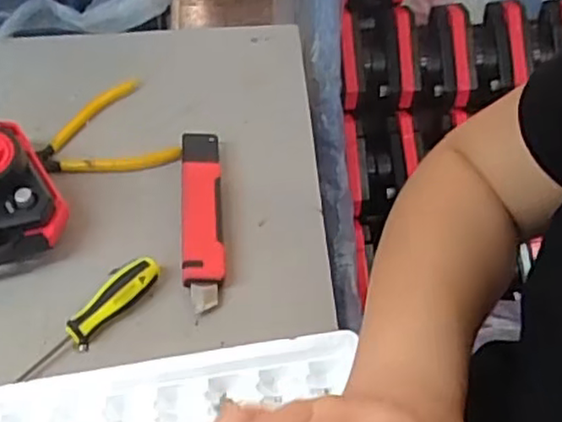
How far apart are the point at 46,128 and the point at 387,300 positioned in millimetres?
401

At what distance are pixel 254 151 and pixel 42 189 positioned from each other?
19.7 cm

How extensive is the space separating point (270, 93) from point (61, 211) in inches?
10.76

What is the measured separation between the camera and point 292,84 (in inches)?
27.48

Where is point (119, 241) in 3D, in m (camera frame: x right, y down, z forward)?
(-0.130, 0.025, 0.529)

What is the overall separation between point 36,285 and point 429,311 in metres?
0.303

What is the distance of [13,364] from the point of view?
0.473m

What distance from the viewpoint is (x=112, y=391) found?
1.365ft

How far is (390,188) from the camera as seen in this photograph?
3.122 feet

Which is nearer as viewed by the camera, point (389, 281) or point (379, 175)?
point (389, 281)

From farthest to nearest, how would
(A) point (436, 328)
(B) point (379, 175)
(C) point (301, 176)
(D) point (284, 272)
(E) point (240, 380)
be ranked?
(B) point (379, 175), (C) point (301, 176), (D) point (284, 272), (E) point (240, 380), (A) point (436, 328)

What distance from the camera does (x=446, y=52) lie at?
3.242 feet

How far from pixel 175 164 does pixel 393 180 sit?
465mm

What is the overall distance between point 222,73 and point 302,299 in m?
0.266

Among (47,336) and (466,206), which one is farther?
(47,336)

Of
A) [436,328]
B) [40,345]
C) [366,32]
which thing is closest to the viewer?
[436,328]

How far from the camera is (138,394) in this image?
1.372 feet

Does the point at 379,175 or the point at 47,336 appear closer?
the point at 47,336

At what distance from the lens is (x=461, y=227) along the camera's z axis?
1.321 feet

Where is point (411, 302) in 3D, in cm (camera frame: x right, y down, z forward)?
(6.8, 4.9, 36.7)

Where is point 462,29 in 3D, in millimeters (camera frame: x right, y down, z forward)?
(250, -254, 985)

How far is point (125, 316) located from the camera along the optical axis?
48.1 centimetres

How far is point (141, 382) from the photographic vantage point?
1.375ft
